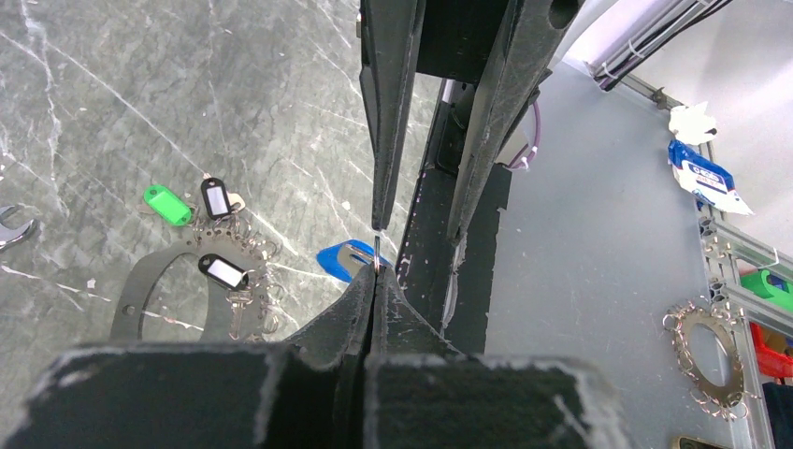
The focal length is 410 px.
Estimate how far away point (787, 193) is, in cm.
108.6
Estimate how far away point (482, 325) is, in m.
0.452
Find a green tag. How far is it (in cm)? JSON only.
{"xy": [164, 201], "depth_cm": 37.9}
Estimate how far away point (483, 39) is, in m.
0.161
